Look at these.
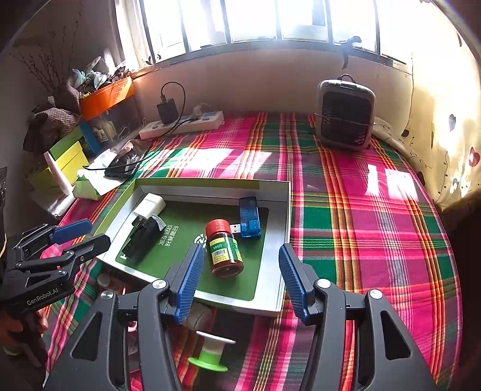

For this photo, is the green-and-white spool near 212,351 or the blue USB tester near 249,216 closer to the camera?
green-and-white spool
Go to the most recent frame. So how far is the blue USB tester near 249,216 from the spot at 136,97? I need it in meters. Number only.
0.671
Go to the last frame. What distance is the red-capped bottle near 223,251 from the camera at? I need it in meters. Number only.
0.165
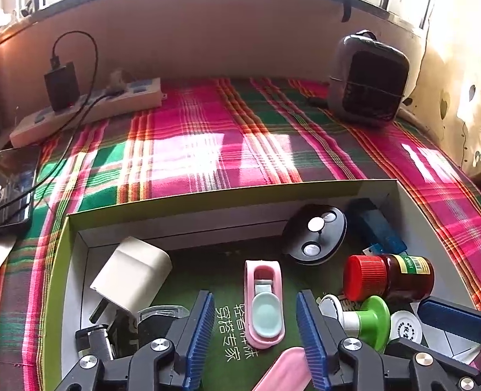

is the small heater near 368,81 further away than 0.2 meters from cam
Yes
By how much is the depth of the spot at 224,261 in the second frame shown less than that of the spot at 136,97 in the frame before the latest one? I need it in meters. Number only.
0.394
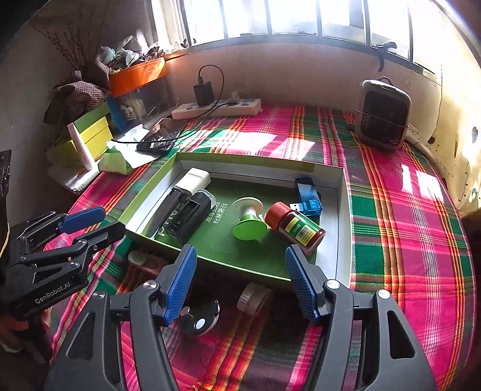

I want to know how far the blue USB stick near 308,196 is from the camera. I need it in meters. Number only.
0.200
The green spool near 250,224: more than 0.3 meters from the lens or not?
No
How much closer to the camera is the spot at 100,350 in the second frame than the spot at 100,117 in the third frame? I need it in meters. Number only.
0.326
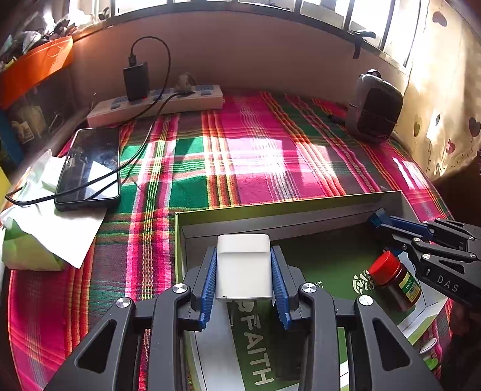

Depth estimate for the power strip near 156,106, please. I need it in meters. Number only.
0.274
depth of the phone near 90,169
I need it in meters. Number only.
0.163
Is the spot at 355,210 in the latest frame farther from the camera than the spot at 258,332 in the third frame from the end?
Yes
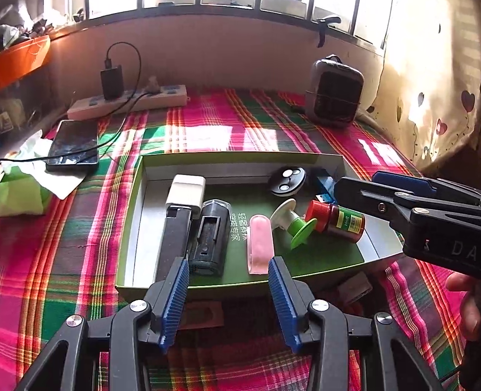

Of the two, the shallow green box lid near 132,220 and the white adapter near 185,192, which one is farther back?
white adapter
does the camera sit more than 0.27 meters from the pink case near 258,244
No
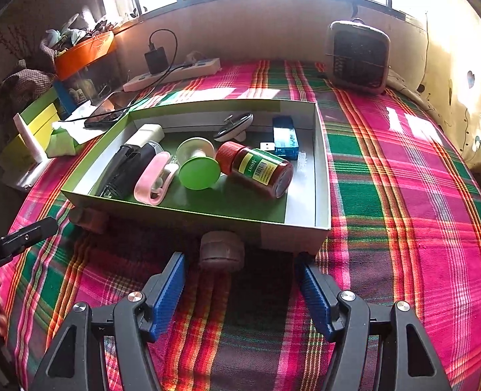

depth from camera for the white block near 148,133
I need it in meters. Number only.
0.210
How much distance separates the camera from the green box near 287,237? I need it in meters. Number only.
0.113
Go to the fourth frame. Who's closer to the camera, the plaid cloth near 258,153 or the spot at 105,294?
spot at 105,294
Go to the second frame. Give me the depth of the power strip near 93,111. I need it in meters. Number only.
0.291
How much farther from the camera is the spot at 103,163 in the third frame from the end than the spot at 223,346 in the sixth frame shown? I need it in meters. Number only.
0.082
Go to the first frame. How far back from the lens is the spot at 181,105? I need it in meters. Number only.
0.542
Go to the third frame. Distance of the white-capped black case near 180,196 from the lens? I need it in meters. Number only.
0.218
